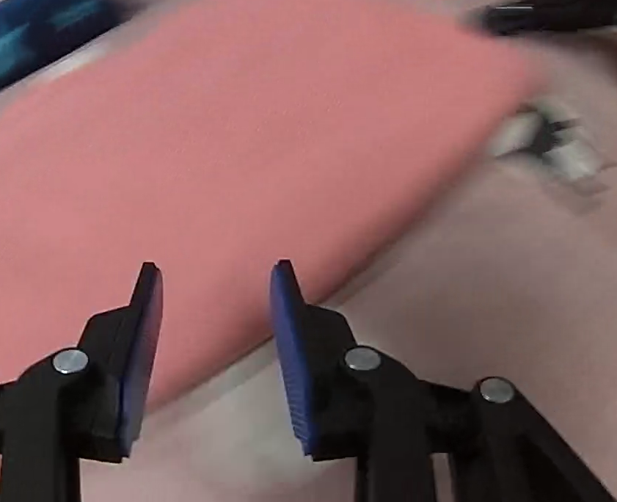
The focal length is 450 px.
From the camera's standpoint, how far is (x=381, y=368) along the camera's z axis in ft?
0.280

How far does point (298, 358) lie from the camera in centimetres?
9.1

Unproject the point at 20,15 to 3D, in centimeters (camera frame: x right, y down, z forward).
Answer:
(-27.3, -22.1, 32.4)

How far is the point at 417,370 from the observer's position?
0.174 metres

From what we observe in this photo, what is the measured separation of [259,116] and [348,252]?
0.360 ft

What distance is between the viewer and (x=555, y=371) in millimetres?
167

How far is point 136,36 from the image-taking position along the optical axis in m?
0.332

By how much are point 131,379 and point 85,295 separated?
137mm

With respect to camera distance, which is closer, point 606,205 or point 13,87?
point 606,205

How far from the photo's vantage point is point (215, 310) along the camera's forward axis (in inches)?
7.65

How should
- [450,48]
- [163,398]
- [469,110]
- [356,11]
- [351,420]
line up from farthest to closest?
[356,11], [450,48], [469,110], [163,398], [351,420]

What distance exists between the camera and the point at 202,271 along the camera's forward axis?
20.6 cm

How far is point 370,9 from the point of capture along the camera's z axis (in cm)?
30.4

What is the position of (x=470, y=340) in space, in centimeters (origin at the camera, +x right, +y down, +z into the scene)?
(6.9, 3.9, 17.9)

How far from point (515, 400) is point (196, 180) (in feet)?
0.663

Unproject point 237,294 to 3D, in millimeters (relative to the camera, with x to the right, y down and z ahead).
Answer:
(-31, 20, 198)

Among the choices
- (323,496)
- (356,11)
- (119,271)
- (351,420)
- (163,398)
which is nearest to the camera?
(351,420)

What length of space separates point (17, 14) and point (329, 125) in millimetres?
335

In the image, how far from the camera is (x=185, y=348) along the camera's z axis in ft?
0.605

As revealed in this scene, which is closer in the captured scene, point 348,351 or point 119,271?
point 348,351

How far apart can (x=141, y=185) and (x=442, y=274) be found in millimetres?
167

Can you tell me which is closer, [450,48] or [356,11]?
[450,48]

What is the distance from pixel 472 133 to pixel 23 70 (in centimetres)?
40.5
